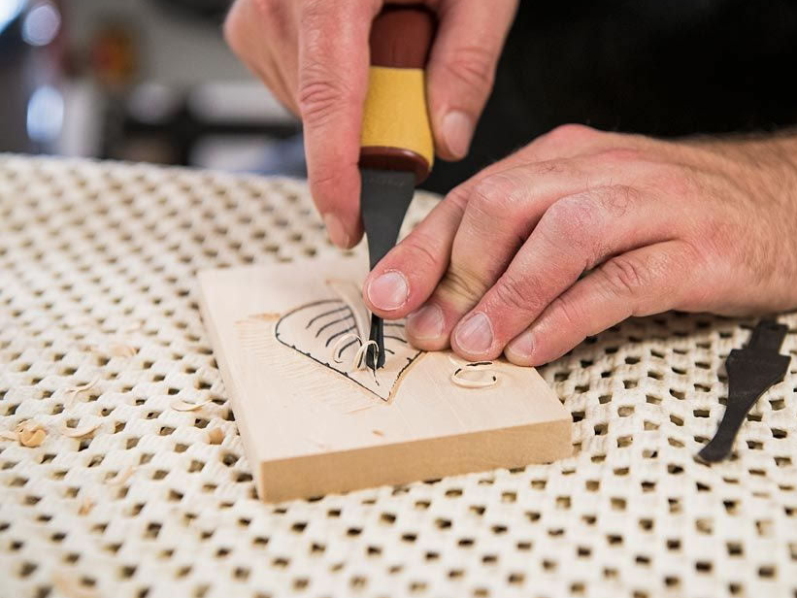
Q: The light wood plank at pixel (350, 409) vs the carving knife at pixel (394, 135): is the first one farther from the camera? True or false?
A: false
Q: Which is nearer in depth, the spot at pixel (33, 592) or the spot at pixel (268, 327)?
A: the spot at pixel (33, 592)
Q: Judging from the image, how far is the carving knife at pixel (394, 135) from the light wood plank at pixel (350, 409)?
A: 12.4 cm
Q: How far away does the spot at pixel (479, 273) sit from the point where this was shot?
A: 47.6 cm
